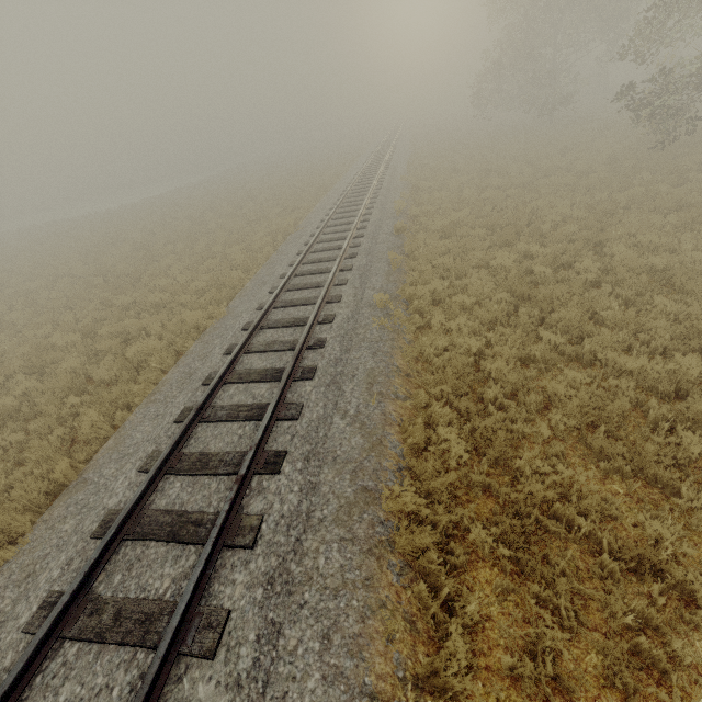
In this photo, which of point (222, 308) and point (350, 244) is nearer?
point (222, 308)

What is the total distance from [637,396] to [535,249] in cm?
589

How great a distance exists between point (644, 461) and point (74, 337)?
577 inches

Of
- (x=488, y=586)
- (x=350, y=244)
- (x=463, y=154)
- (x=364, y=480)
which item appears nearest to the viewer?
(x=488, y=586)

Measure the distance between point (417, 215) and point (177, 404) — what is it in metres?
13.0

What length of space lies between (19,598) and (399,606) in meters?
4.95

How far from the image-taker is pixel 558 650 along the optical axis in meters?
3.65

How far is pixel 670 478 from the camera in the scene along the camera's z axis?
460cm

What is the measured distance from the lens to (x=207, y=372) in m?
7.94

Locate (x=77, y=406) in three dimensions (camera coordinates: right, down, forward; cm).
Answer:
(-658, 133, 844)

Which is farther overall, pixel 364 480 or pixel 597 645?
pixel 364 480

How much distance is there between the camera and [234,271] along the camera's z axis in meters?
13.8

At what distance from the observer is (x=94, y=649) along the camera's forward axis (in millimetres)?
3812

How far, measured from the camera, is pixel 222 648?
3605 mm

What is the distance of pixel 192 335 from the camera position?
9.64 metres

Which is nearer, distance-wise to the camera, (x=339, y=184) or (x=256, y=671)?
(x=256, y=671)

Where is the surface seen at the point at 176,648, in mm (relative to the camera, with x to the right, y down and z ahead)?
(-1802, 3067, 3615)

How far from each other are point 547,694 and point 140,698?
3787 millimetres

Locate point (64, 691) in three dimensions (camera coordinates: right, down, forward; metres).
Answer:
(-2.91, 3.45, 3.56)

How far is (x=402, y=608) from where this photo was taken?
157 inches

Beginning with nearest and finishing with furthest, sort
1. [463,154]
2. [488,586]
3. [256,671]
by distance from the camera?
[256,671], [488,586], [463,154]
